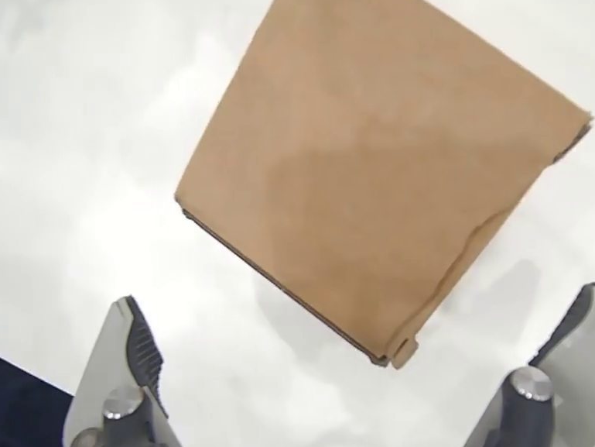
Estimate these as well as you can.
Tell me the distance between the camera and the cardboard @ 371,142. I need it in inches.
3.8 in

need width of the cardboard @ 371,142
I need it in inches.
3.2 in

